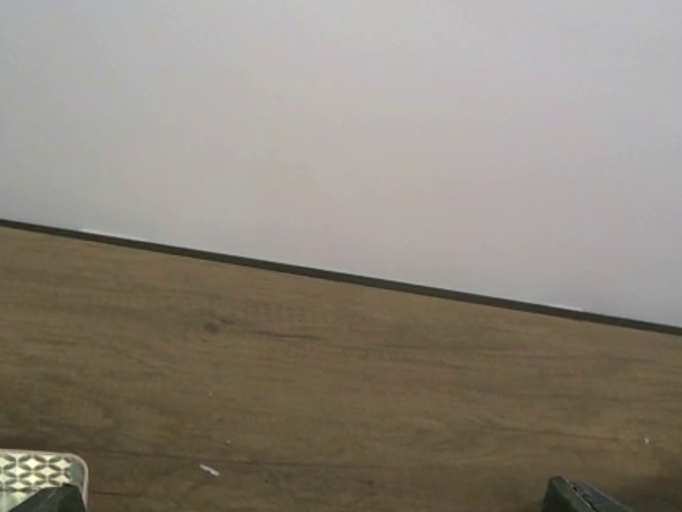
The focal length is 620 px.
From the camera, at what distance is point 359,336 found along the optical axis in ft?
1.942

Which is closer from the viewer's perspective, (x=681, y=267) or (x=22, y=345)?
(x=22, y=345)

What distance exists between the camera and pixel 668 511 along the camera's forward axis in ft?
1.758

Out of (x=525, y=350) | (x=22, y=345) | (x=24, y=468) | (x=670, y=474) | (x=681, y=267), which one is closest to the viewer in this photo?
(x=24, y=468)

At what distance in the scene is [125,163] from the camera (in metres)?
0.573

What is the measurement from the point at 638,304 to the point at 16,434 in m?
0.715

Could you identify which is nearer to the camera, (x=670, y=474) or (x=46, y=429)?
(x=46, y=429)

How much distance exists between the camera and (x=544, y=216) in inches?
26.78

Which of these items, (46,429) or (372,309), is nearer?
(46,429)

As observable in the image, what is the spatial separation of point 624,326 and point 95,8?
65.7 cm

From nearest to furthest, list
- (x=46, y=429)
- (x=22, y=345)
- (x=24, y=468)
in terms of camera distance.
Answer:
1. (x=24, y=468)
2. (x=46, y=429)
3. (x=22, y=345)

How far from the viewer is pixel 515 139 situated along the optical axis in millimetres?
614

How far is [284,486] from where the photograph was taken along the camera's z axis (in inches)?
17.31

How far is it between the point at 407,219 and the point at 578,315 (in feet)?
0.896

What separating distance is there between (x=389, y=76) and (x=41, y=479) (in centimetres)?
42.0

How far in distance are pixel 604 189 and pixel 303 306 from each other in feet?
1.123

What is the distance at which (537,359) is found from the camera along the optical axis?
2.122 ft

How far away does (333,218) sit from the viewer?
0.644m

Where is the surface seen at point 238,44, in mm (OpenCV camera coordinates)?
(-86, -175, 520)

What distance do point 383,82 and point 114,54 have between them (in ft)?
0.754

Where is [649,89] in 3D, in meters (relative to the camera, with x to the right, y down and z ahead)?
(0.289, -0.156, 0.600)

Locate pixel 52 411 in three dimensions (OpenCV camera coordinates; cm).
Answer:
(-20.8, 11.2, 42.8)

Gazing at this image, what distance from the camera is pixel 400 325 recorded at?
624 millimetres
